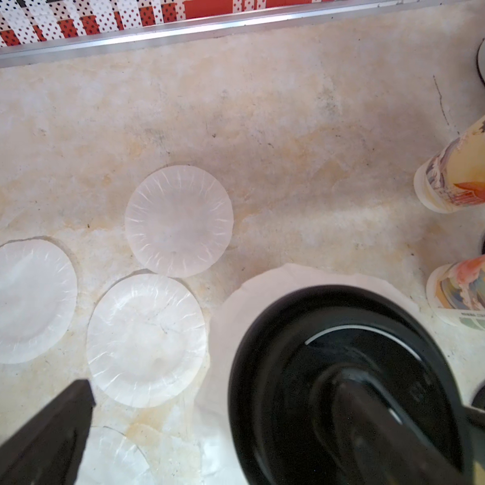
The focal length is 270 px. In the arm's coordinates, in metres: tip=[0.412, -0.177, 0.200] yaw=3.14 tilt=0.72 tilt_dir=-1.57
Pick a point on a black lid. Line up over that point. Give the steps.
Black lid: pixel (287, 364)
Where the gripper would land: (210, 382)
Gap right in the image ≈ 0.027 m
Gap up in the image ≈ 0.008 m
Image right, in the arm's axes = (cos(yaw), sin(yaw)) = (cos(3.14), sin(3.14)) = (-1.000, 0.002)
Image up, in the arm's axes = (-sin(yaw), cos(yaw)) = (-0.002, -1.000)
Move = gap right × image right + gap up × image up = 0.027 × (-1.000, 0.002) + 0.008 × (-0.002, -1.000) = (-0.027, -0.008) m
Target = tip + move = (0.412, -0.177) + (-0.027, -0.008) = (0.385, -0.185) m
Distance to move = √((-0.027)² + (-0.008)²) = 0.028 m
Already lined up (within 0.02 m)? 0.028 ≥ 0.02, so no
